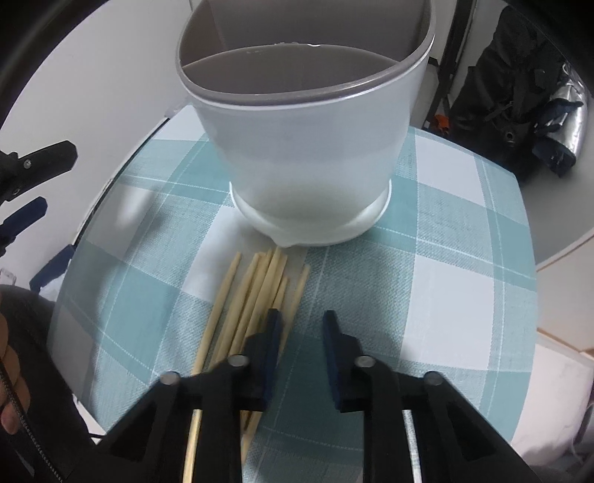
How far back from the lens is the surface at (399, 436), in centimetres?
About 4.2 cm.
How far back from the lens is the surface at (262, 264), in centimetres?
About 14.4 cm.
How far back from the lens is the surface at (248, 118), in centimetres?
About 6.1 cm.
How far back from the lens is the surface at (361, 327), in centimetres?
About 12.7 cm.
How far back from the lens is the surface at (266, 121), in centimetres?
About 6.1 cm.
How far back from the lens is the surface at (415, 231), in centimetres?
About 15.2 cm.
